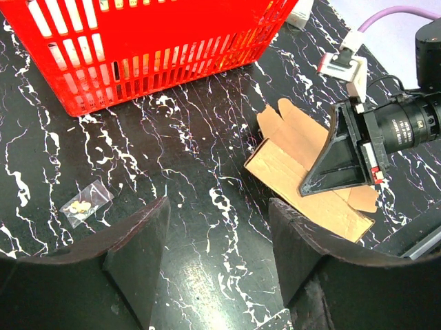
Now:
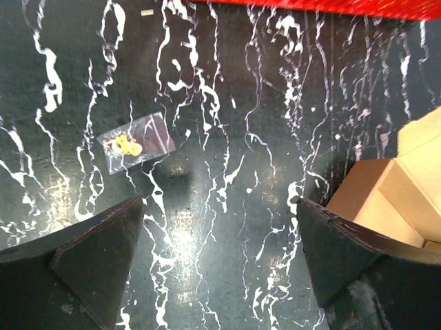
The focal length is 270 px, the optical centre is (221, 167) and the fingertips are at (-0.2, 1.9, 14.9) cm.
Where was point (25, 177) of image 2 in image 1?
[16, 252]
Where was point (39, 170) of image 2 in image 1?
[25, 244]
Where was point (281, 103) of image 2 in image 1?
[179, 143]
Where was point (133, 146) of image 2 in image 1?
[84, 205]
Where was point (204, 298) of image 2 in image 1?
[177, 295]
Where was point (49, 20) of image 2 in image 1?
[12, 156]
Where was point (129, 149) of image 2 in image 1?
[82, 207]
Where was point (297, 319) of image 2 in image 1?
[265, 288]
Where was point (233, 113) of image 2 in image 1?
[148, 162]
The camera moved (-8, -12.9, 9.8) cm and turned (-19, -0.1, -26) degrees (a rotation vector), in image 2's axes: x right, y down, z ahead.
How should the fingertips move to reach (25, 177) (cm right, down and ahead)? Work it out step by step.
Match in image 1: (16, 252)
Lens distortion: small
Without the rotation = (16, 252) rotated by (19, 0.1, 26) degrees = (18, 65)
Shift in y = 65 - 177 = -112 px
Pixels from centre = 65 - 167 = -102 px
Depth = (focal length * move down - pixels from centre * move ahead) / shift = (270 * (-12.9) - (-102) * 9.8) / (-112) = (-3483 - (-999.6)) / (-112) = -2483.4 / (-112) = 22.2 cm
Right of the camera: about -16.4 cm
Down from the camera: about 0.8 cm
From the fingertips = (right, down, depth) - fingertips = (-16.4, 0.8, 22.2) - (-0.2, 1.9, 14.9) = (-16.2, -1.1, 7.3) cm
Is that point where the fingertips would close? no
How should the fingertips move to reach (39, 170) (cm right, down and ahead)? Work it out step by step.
Match in image 1: (25, 244)
Lens distortion: small
Without the rotation = (25, 244) rotated by (19, 0.1, 26) degrees = (29, 61)
Shift in y = 61 - 170 = -109 px
Pixels from centre = 61 - 167 = -106 px
Depth = (focal length * move down - pixels from centre * move ahead) / shift = (270 * (-12.9) - (-106) * 9.8) / (-109) = (-3483 - (-1038.8)) / (-109) = -2444.2 / (-109) = 22.4 cm
Right of the camera: about -15.3 cm
Down from the camera: about 0.2 cm
From the fingertips = (right, down, depth) - fingertips = (-15.3, 0.2, 22.4) - (-0.2, 1.9, 14.9) = (-15.1, -1.7, 7.5) cm
Is that point where the fingertips would close? no
